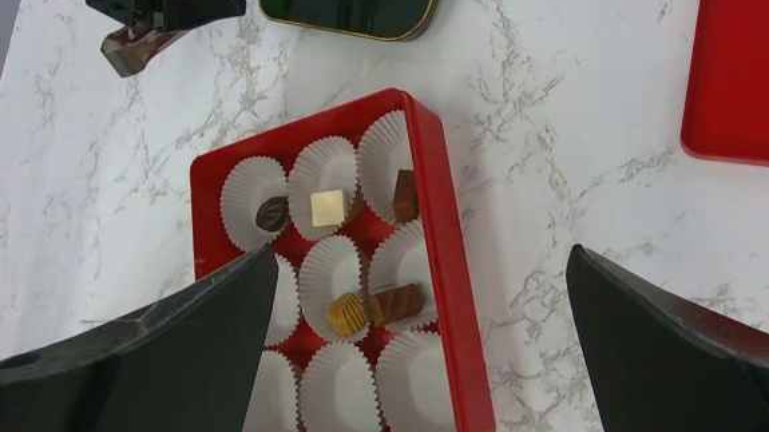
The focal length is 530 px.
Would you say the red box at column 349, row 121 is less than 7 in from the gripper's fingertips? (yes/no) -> No
